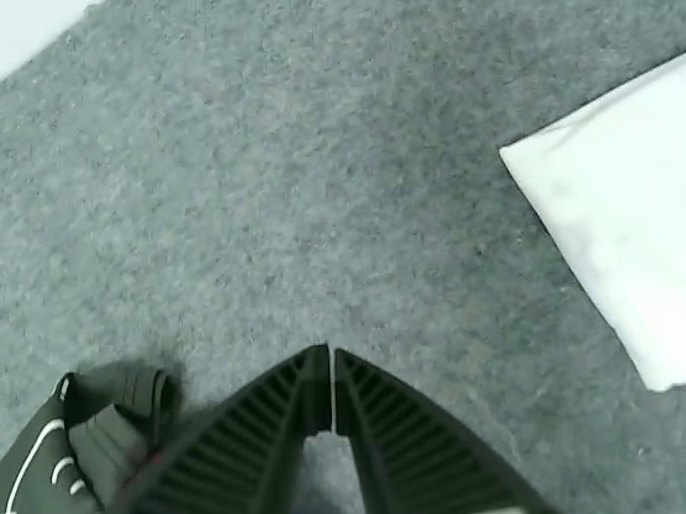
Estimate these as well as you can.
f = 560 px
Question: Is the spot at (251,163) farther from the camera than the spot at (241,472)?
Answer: yes

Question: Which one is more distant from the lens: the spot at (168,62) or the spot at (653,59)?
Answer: The spot at (168,62) is more distant.

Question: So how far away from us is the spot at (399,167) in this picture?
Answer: The spot at (399,167) sits about 31.5 cm away.

